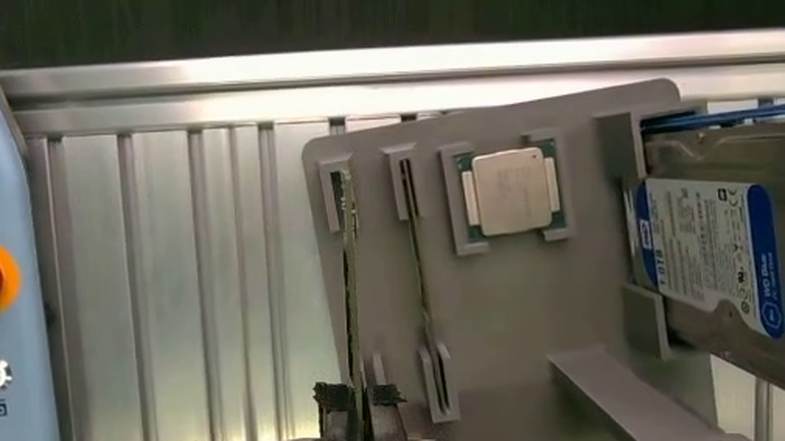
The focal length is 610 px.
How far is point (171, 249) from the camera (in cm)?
34.7
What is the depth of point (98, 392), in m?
0.354
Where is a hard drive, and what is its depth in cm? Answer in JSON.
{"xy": [726, 213], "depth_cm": 24.1}
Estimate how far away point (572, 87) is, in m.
0.336
